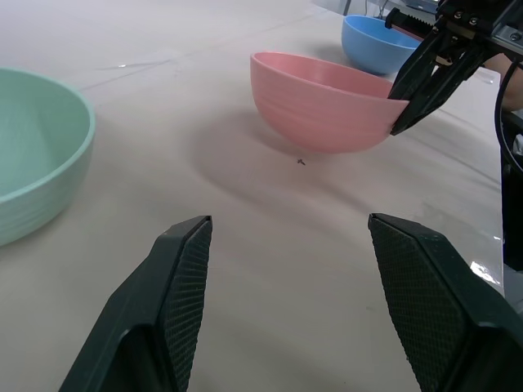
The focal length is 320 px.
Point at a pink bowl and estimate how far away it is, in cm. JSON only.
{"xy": [331, 108], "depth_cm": 22.4}
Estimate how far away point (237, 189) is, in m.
0.26
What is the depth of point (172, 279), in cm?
6.6
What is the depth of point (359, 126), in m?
0.23
